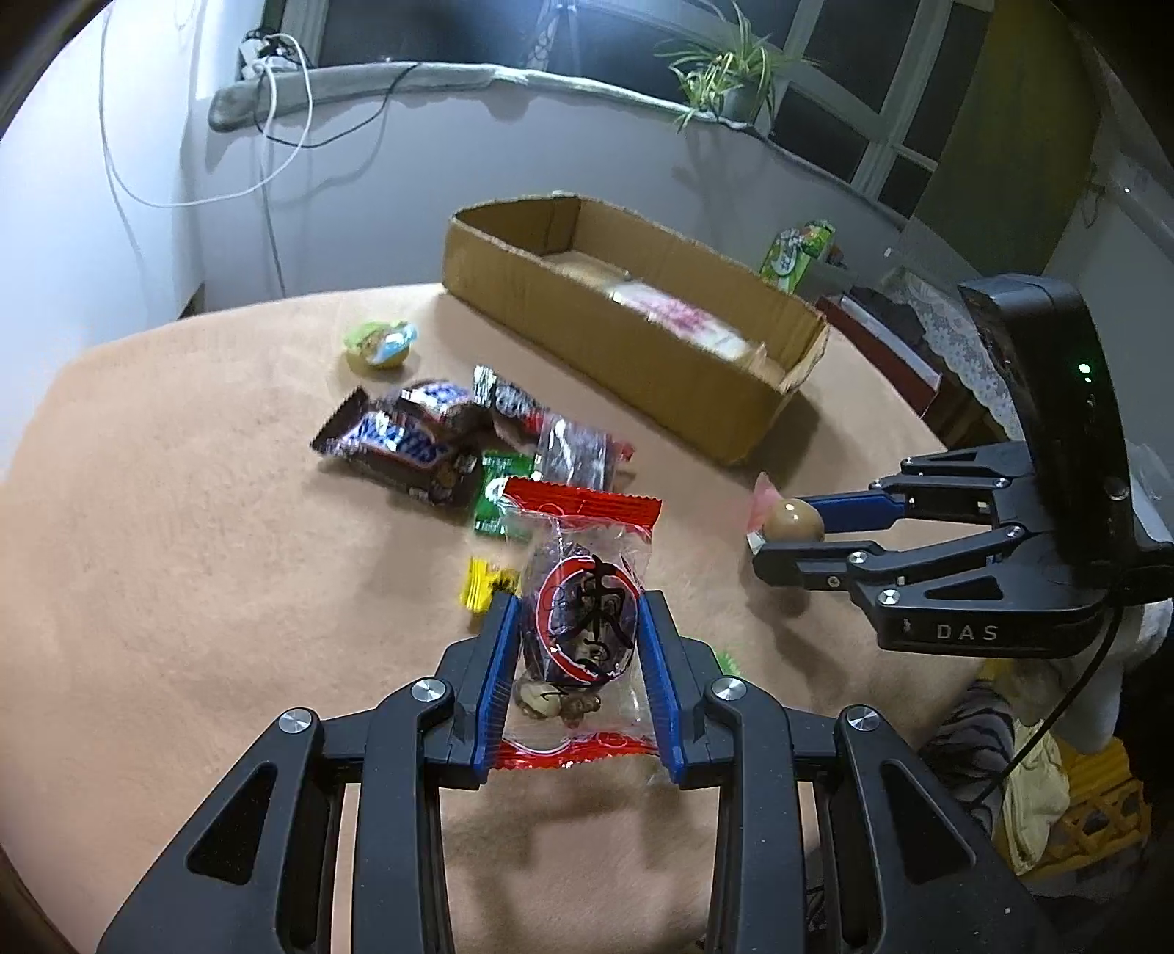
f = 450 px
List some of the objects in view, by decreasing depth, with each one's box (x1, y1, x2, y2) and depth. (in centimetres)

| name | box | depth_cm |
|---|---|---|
| green snack bag | [759, 219, 835, 294] | 79.5 |
| cardboard box | [442, 195, 828, 464] | 23.5 |
| yellow blue wrapped candy | [343, 321, 418, 370] | 22.7 |
| green snack bag | [473, 451, 533, 536] | 20.8 |
| brown candy wrapper | [310, 387, 481, 507] | 18.6 |
| clear plastic snack packet | [533, 412, 634, 491] | 18.4 |
| brown candy wrapper | [388, 379, 492, 437] | 17.6 |
| yellow candy packet | [461, 557, 519, 615] | 16.1 |
| clear plastic snack packet | [499, 477, 661, 768] | 10.6 |

